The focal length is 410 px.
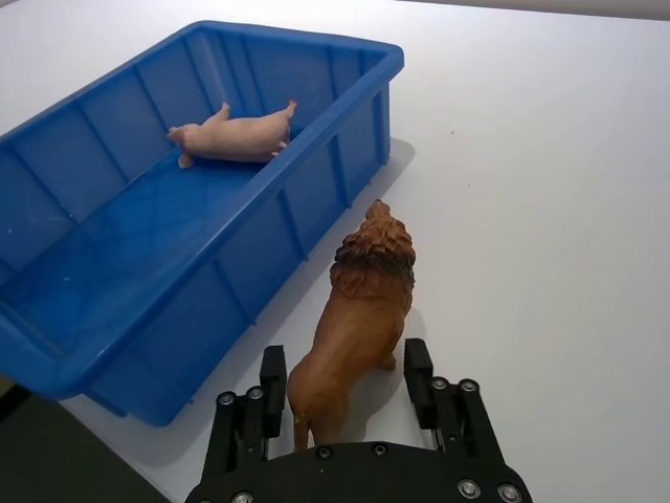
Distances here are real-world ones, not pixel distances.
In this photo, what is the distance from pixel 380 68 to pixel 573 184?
0.450 ft

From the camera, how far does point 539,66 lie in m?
0.343

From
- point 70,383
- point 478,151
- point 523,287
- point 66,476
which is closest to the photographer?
point 70,383

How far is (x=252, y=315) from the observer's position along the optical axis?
0.698ft

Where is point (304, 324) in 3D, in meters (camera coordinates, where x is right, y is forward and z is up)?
(-0.015, 0.211, -0.037)

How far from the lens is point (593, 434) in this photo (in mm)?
162

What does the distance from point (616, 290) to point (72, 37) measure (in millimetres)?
670

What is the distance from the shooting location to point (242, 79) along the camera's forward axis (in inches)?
12.62

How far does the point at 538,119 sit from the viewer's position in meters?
0.297

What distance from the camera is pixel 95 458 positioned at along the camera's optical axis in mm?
180

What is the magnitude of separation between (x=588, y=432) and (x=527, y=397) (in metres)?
0.025

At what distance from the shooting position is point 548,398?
0.568ft

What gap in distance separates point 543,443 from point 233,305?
0.143 m

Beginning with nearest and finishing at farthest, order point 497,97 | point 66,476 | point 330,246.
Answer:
point 66,476 < point 330,246 < point 497,97

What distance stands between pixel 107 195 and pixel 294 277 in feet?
0.524

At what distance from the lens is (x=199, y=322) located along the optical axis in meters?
0.176

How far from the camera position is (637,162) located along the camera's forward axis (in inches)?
10.07

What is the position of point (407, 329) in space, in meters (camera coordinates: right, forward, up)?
(0.037, 0.203, -0.038)

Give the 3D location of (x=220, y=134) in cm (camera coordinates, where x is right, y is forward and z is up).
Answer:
(-7.8, 28.5, 8.1)

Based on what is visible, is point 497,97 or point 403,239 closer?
point 403,239

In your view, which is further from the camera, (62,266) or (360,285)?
(62,266)

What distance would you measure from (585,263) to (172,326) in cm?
20.3

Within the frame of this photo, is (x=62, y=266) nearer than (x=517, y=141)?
Yes
